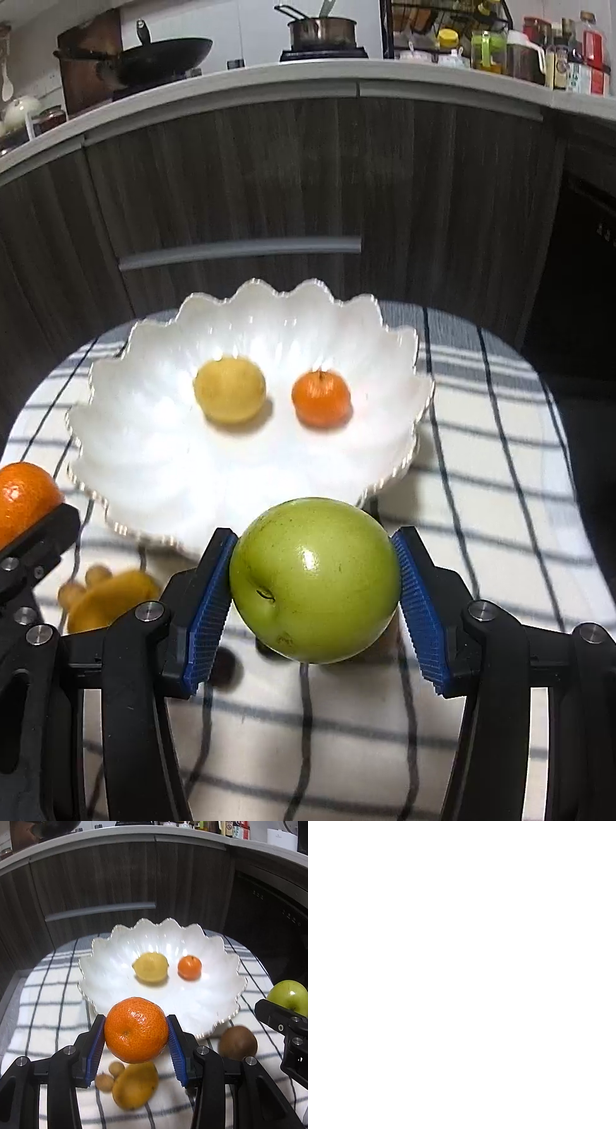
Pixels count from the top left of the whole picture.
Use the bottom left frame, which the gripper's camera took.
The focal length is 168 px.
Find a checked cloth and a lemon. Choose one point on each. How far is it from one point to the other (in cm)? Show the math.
Checked cloth: pixel (50, 1009), depth ≈ 28.6 cm
Lemon: pixel (150, 967), depth ≈ 28.4 cm
Offset in the image plane ≈ 20.3 cm
Depth offset = 28.6 - 28.4 = 0.2 cm
Total distance = √(offset in the image plane² + depth offset²) = √(20.3² + 0.2²) = 20.3 cm
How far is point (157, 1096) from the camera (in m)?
0.18
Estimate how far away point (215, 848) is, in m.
0.55
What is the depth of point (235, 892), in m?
0.65
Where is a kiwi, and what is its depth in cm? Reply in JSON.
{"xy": [237, 1043], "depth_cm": 18.1}
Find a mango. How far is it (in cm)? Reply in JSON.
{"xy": [136, 1085], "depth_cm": 16.5}
